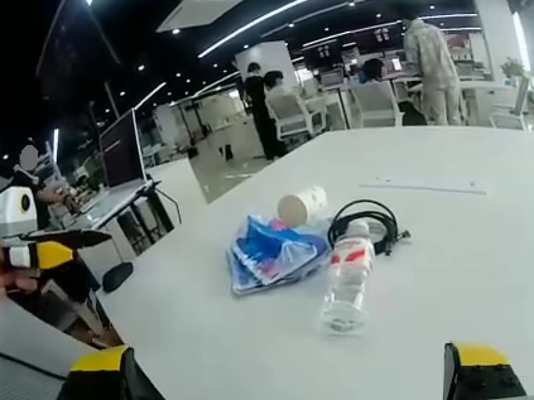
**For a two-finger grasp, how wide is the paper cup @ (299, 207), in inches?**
Around 2.1in, I'd say.

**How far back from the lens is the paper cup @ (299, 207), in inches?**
I'd estimate 18.9in.

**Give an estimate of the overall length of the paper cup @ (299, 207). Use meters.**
My estimate is 0.098m.

